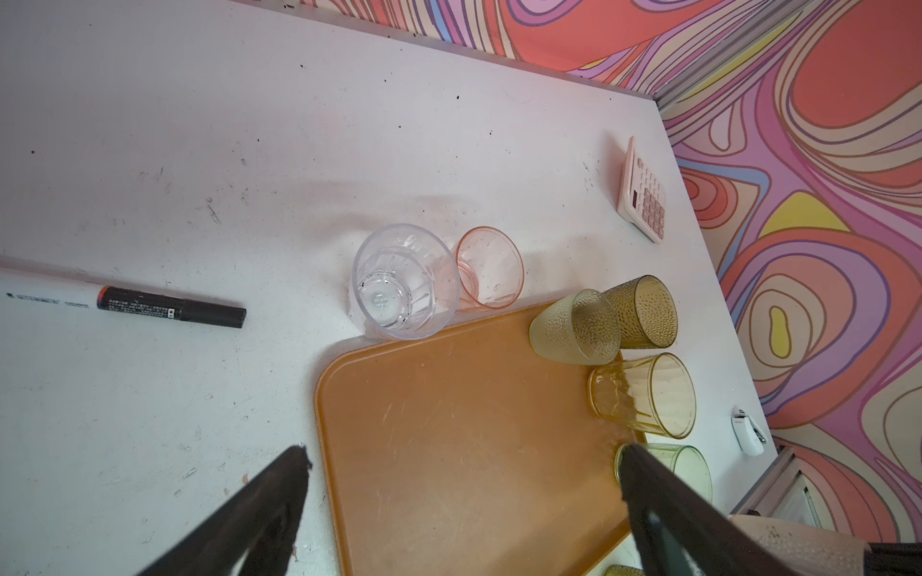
**Question:** tool tip to the tray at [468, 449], distance please
No need to be exact.
**Answer:** ~25 centimetres.

**Question:** How far must the arm move sideways so the gripper is aligned with the marker? No need to be exact.
**Answer:** Left 23 centimetres.

**Question:** Distance of the marker from the lens? No need to be exact.
**Answer:** ~22 centimetres.

